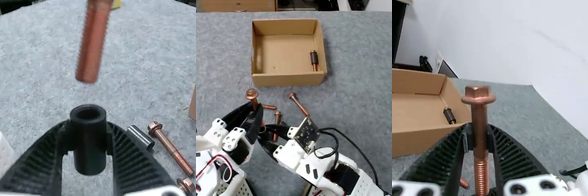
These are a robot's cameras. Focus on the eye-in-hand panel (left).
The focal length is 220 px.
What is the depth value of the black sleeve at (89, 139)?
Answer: Depth: 120 mm.
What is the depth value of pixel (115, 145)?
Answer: Depth: 113 mm.
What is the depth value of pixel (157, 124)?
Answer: Depth: 274 mm.
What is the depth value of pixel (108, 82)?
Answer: Depth: 360 mm.
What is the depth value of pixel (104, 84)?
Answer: Depth: 358 mm.
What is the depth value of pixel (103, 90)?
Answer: Depth: 349 mm.
